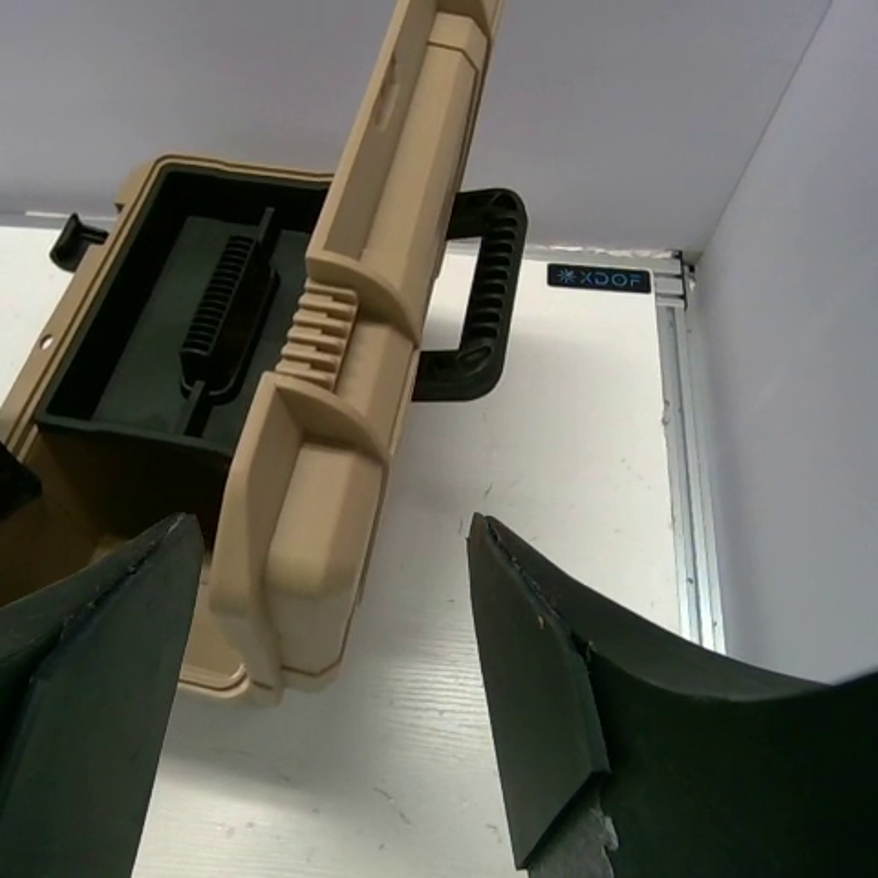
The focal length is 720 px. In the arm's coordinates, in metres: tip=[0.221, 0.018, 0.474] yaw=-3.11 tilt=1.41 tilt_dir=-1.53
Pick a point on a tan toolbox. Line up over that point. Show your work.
Tan toolbox: at (293, 525)
Going straight down, the gripper lands at: (389, 772)
Error right in the picture: about -0.023 m
Error up in the picture: about 0.041 m
Picture right, in the arm's axes = (cos(yaw), sin(yaw)) = (cos(-3.11), sin(-3.11)) = (-1.000, -0.032)
Picture up, in the arm's axes = (-sin(yaw), cos(yaw)) = (0.032, -1.000)
Move = error right * picture right + error up * picture up = -0.023 * (-1.000, -0.032) + 0.041 * (0.032, -1.000) = (0.024, -0.040) m
New position = tip + move = (0.221, 0.018) + (0.024, -0.040) = (0.245, -0.022) m
Length of the move = sqrt(0.024^2 + (-0.040)^2) = 0.047 m
Already lined up (within 0.02 m)? 0.047 >= 0.02, so no
